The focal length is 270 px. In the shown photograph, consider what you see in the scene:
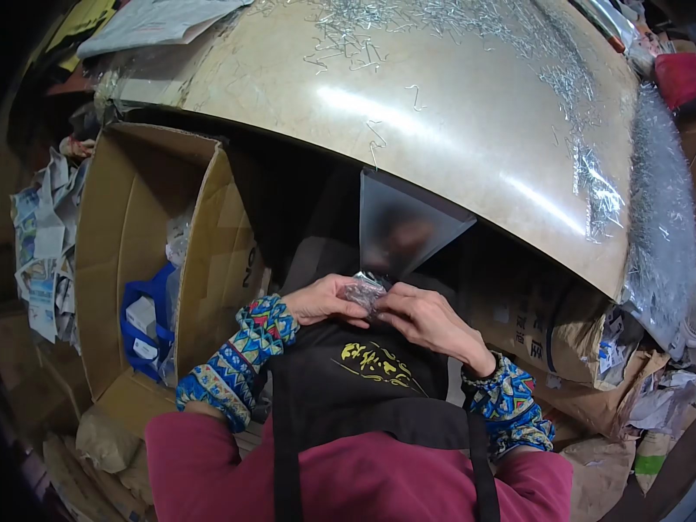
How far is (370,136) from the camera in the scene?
10.64 inches

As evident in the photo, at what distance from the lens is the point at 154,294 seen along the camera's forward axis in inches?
19.08

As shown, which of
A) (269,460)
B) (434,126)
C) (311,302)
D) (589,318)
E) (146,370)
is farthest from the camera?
(146,370)

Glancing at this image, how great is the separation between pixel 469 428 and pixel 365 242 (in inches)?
10.89

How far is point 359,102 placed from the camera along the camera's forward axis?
265 millimetres

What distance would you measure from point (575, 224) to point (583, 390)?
69.3cm

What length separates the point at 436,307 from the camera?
30.9 centimetres

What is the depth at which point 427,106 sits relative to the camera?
10.41 inches

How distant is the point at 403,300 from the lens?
323 millimetres

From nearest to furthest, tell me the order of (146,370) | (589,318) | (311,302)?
(311,302)
(589,318)
(146,370)

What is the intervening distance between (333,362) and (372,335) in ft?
0.283

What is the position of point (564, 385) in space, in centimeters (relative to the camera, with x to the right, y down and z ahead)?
(73.3, 43.2, 61.9)

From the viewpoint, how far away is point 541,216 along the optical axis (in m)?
0.284

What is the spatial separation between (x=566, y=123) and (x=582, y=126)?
0.045 meters

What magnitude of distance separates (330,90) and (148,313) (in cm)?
64.4

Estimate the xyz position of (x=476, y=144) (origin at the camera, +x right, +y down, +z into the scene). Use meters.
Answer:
(0.150, -0.142, 0.272)

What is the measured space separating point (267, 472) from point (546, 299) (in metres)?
0.727

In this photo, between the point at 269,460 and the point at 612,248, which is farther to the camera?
the point at 612,248

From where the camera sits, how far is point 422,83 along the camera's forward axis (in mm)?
261

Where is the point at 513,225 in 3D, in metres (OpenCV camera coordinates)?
(0.204, -0.046, 0.285)

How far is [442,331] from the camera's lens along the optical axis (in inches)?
11.78

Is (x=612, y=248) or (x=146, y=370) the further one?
(x=146, y=370)
